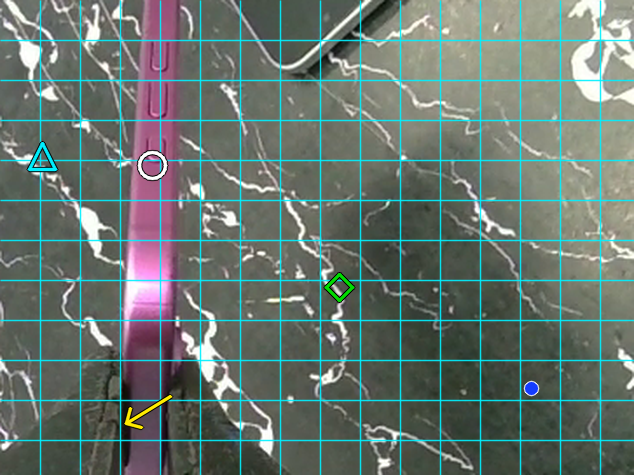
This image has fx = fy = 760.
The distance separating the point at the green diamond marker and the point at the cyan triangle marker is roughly 18.7 cm.
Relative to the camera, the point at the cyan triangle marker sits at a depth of 38.9 cm.
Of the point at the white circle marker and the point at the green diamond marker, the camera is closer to the point at the white circle marker.
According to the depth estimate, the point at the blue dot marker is 27.1 cm from the camera.
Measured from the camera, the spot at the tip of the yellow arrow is 11.5 cm away.
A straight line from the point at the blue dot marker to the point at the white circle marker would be 18.7 cm long.
